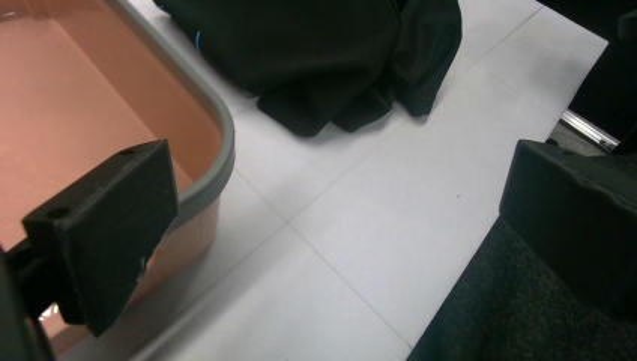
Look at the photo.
Q1. Give a pixel on the cloth, and its distance along the optical axis in cm.
A1. (316,51), 24.2 centimeters

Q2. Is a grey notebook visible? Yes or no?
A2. no

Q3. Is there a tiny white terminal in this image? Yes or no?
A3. no

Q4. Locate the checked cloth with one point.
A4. no checked cloth visible

